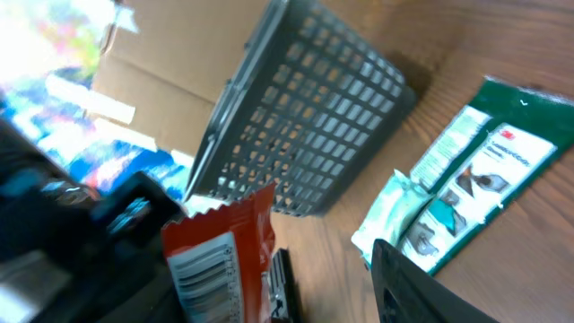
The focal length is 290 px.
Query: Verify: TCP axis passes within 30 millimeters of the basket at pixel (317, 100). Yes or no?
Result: No.
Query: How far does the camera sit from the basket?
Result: The camera is 451 millimeters from the basket.
